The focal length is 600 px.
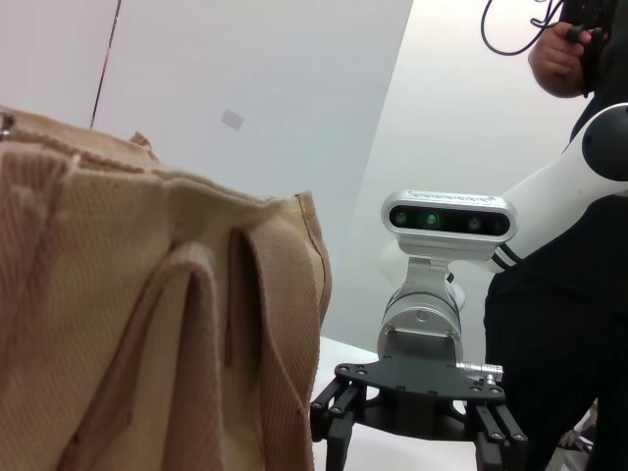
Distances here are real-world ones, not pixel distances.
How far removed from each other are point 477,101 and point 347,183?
1249 millimetres

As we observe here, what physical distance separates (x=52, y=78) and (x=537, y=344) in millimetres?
819

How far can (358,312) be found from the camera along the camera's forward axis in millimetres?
2032

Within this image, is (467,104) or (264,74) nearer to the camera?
(264,74)

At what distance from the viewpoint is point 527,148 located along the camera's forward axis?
6.488 ft

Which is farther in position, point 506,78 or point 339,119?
point 506,78

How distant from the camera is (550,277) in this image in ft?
3.113

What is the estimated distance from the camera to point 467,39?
6.341ft

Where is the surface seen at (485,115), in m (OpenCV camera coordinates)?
(0.581, -0.402, 1.965)

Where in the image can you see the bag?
(148,324)

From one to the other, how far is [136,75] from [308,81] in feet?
0.805

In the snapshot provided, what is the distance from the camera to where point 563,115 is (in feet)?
6.424

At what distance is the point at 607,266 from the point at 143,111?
72.3cm

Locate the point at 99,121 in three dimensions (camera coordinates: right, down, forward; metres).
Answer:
(-0.300, -0.169, 0.871)

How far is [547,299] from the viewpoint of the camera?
0.972 metres

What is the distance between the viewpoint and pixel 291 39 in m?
0.841

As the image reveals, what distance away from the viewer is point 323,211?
2.884 feet

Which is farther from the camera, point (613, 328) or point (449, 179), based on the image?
point (449, 179)
